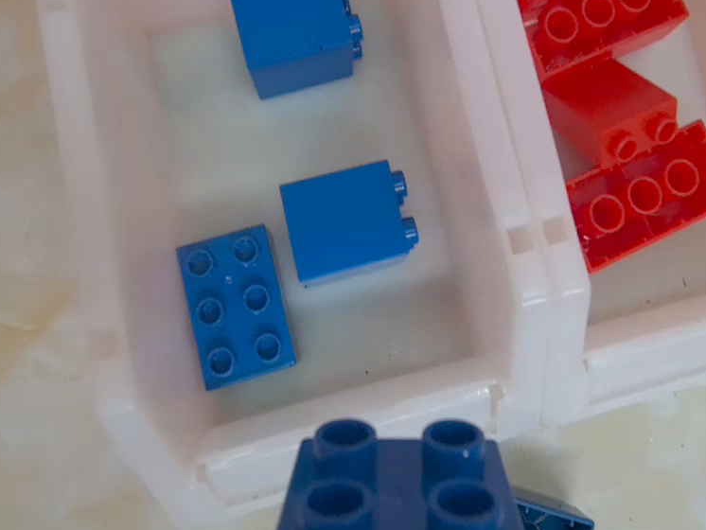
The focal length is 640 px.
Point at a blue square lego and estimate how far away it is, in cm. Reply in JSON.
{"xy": [242, 340], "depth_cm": 21.7}
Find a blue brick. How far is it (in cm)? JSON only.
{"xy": [557, 529], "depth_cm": 21.8}
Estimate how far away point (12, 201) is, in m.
0.239
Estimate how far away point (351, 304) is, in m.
0.239
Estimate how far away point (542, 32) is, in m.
0.235
